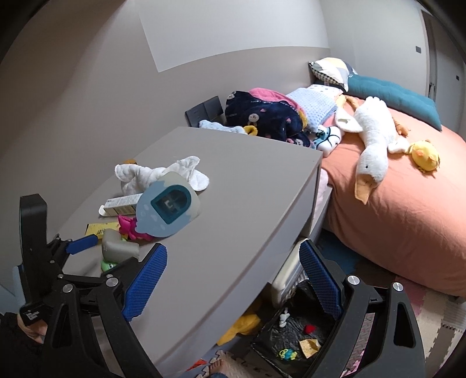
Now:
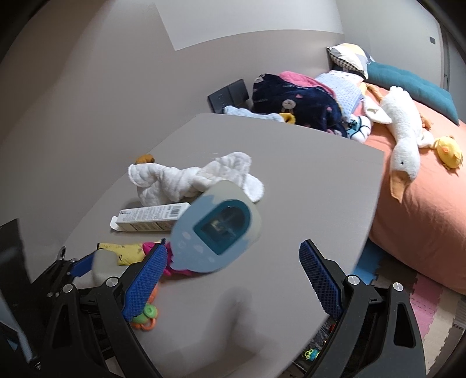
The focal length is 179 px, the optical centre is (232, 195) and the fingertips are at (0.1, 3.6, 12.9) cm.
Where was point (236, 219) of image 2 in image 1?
[181, 200]
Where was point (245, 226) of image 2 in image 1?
[187, 205]
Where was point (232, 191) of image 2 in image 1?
[178, 179]
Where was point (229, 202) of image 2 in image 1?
[175, 187]
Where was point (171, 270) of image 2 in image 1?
[135, 233]
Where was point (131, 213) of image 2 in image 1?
[115, 201]
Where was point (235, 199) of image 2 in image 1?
[179, 185]
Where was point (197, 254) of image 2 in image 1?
[153, 222]
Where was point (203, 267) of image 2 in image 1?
[157, 232]
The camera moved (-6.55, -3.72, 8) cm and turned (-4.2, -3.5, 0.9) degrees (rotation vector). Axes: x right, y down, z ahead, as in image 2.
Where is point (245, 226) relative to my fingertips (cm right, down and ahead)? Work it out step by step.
Match in image 1: (187, 205)
Lens distortion: small
Without the rotation = (187, 205) rotated by (4.2, 3.5, -0.9) degrees = (199, 192)
Shift in x = 199 − 245 = -46 px
Pixels from centre = 199 − 232 = -33 px
Depth = (focal length × move right − pixels from centre × move ahead) ÷ shift = (179 × (-6.55) − (-33) × 8) ÷ (-46) = (-1172.45 − (-264)) ÷ (-46) = -908.45 ÷ (-46) = 19.7 cm
Right of the camera = (x − centre x) × depth ÷ focal length = (245 − 232) × 19.7 ÷ 179 = 1.4 cm
Down from the camera = (y − centre y) × depth ÷ focal length = (226 − 195) × 19.7 ÷ 179 = 3.4 cm
From the fingertips = (right, down, depth) − fingertips = (1.4, 3.4, 19.7) − (0.1, 3.6, 12.9) = (1.3, -0.2, 6.8) cm
Between the fingers? no
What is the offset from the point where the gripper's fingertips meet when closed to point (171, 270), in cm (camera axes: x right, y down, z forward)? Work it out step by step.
Match in image 1: (135, 233)
Lens distortion: large, but it mostly cancels out here
Without the rotation = (135, 233) rotated by (4.2, 3.5, -0.9) degrees = (150, 220)
Shift in y = 220 − 270 = -50 px
Pixels from centre = 220 − 195 = 25 px
Depth = (focal length × move down − pixels from centre × move ahead) ÷ shift = (179 × (-3.72) − 25 × 8) ÷ (-50) = (-665.88 − 200) ÷ (-50) = -865.88 ÷ (-50) = 17.3 cm
Right of the camera ≈ -6.6 cm
Down from the camera ≈ 8.0 cm
From the fingertips = (right, down, depth) − fingertips = (-6.6, 8.0, 17.3) − (0.1, 3.6, 12.9) = (-6.7, 4.4, 4.4) cm
Between the fingers? no
